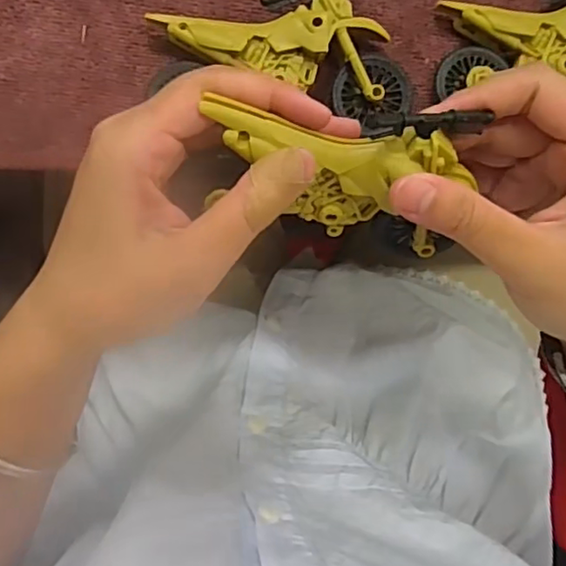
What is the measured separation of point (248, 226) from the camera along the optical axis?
198 mm

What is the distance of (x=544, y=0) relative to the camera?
0.947ft

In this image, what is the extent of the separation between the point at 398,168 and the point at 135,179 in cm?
9.1

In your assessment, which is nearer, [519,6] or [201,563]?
[201,563]

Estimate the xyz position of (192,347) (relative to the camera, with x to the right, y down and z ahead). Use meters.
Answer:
(-0.060, 0.041, 0.408)

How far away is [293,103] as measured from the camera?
8.04 inches

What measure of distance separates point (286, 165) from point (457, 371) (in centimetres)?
27.1

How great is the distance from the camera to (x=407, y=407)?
0.396 meters

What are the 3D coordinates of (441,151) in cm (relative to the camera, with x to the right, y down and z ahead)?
(5.4, -4.6, 20.9)

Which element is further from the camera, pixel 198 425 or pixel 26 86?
pixel 198 425

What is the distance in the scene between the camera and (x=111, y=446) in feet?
1.281

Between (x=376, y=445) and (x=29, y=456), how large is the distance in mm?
207

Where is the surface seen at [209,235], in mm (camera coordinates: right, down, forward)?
(-24, -16, 196)

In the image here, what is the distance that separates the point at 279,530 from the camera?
0.897 feet

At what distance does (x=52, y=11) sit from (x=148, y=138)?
125 millimetres

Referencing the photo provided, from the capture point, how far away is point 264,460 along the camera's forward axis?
1.093 ft

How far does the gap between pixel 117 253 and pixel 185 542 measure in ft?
0.383

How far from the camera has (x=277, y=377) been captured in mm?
381

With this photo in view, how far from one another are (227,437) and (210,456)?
0.074 ft

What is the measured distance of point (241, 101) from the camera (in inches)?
7.86

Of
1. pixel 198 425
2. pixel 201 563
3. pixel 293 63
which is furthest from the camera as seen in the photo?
pixel 198 425

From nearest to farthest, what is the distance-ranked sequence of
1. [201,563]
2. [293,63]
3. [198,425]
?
[201,563]
[293,63]
[198,425]

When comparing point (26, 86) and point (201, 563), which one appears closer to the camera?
point (201, 563)
